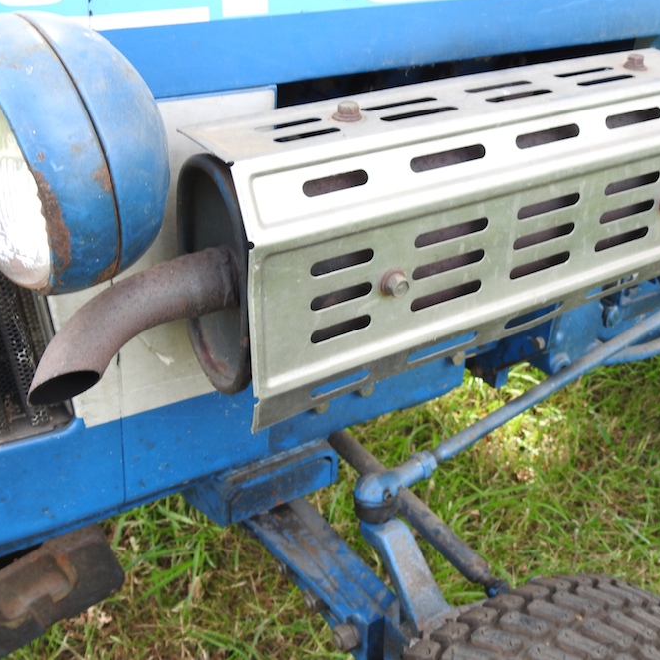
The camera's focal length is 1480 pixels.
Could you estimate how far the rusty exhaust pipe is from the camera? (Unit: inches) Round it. 38 inches
